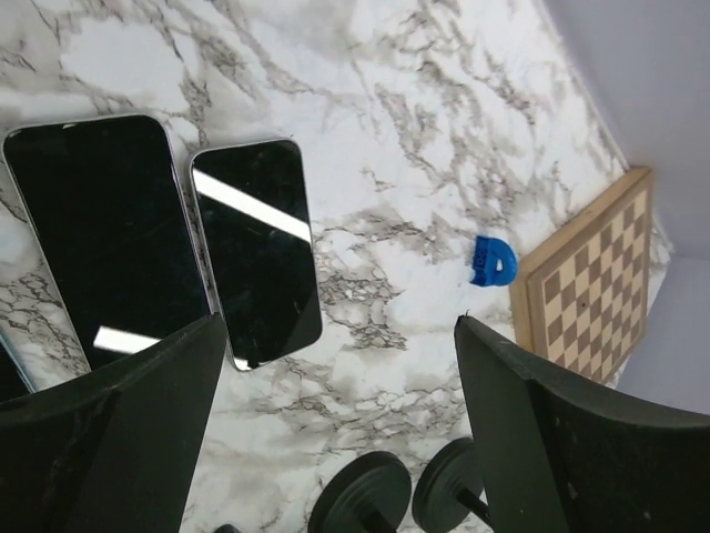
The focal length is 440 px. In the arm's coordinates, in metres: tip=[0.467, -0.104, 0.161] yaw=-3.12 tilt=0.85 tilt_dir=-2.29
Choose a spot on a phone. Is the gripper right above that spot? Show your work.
Phone: at (94, 180)
Going straight down, the gripper lands at: (203, 251)
Offset right in the picture ~ -0.051 m
Offset up in the picture ~ 0.044 m
Picture right, in the arm's axes = (cos(yaw), sin(yaw)) = (cos(-3.12), sin(-3.12)) = (-1.000, -0.022)
Picture up, in the arm's axes = (-sin(yaw), cos(yaw)) = (0.022, -1.000)
Move = offset right * picture right + offset up * picture up = -0.051 * (-1.000, -0.022) + 0.044 * (0.022, -1.000) = (0.052, -0.043) m
Goal = tip + move = (0.467, -0.104) + (0.052, -0.043) = (0.519, -0.147) m
Length of the move = sqrt(0.052**2 + (-0.043)**2) = 0.067 m
Lined up (within 0.02 m)? 0.067 >= 0.02, so no
